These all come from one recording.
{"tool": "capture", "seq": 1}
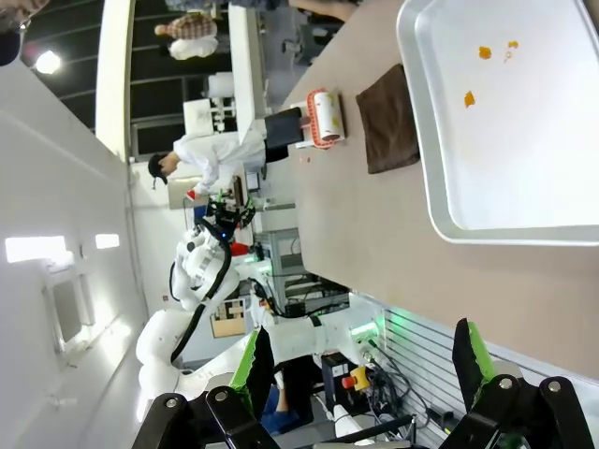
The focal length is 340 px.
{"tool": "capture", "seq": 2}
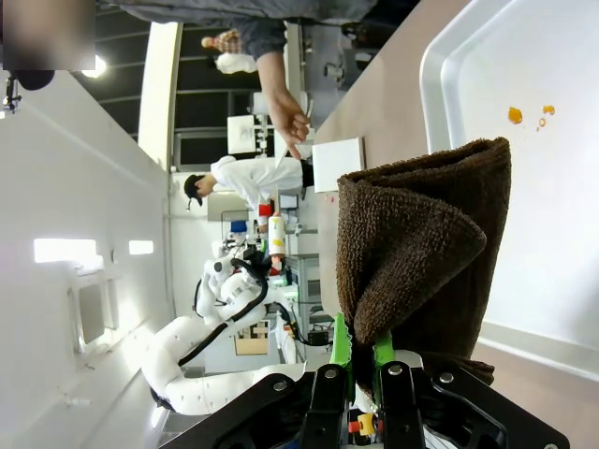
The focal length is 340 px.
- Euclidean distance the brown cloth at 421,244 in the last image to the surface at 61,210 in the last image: 111.0 inches.
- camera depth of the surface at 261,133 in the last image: 192.8 inches.
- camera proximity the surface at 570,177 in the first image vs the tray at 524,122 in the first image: The surface at 570,177 in the first image.
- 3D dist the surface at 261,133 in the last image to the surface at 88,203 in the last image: 112.3 inches.
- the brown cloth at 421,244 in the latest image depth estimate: 4.5 inches.
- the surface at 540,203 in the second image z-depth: 9.9 inches.
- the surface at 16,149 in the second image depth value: 62.9 inches.
